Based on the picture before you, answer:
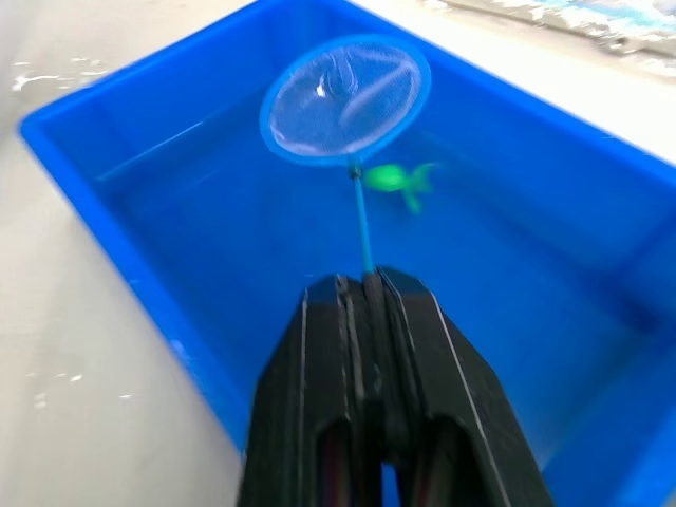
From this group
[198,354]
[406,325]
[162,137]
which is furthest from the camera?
[162,137]

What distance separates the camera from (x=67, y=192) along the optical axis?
0.589ft

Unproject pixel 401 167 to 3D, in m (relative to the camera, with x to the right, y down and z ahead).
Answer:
(0.034, -0.045, 0.224)

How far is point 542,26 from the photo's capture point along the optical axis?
34.3 cm

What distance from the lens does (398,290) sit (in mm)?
73

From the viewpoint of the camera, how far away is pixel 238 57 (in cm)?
25.6

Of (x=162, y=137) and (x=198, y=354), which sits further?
(x=162, y=137)

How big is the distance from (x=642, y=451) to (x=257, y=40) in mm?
271

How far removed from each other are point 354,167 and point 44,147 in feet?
0.494

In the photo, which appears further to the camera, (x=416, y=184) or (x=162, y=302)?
(x=416, y=184)

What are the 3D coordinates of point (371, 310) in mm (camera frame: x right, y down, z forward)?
(6, 11, 74)

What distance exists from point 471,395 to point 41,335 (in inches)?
9.51

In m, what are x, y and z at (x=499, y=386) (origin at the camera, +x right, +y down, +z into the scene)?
(0.024, 0.020, 0.060)

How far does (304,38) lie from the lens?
26.7 centimetres

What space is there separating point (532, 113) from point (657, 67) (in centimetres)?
20.4

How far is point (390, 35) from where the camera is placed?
0.221 meters

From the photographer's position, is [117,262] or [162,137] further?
[162,137]

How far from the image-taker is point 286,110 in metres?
0.191

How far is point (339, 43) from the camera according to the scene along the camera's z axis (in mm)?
192

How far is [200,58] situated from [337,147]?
0.415 feet

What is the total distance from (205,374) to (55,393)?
0.132m

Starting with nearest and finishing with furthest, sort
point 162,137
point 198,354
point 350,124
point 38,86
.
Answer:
point 198,354 → point 350,124 → point 162,137 → point 38,86

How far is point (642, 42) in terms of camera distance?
312 millimetres
